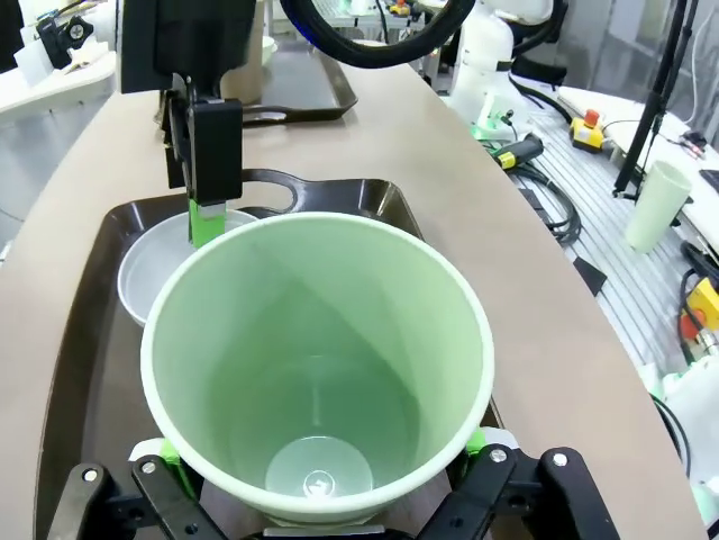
estimated depth of the point at x=335, y=339: 0.16 meters
the point at x=691, y=237 depth value: 0.65 meters
farther item, the point at x=129, y=81 vs the point at x=538, y=191: the point at x=538, y=191
farther item, the point at x=316, y=425 vs the point at x=15, y=258: the point at x=15, y=258
